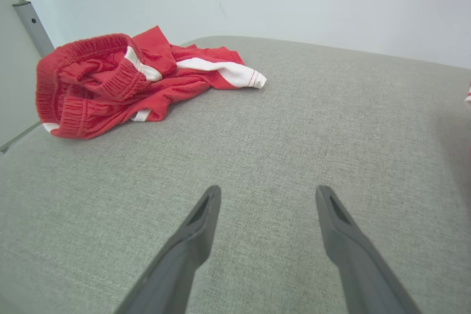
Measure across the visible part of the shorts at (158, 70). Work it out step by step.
Real span ≈ 22.7 cm
Opposite edges: (35, 102), (234, 51)
Span in the image = √((234 − 35)² + (102 − 51)²) = 205 px
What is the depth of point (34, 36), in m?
0.60
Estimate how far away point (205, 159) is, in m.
0.20
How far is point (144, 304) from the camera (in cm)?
5.9
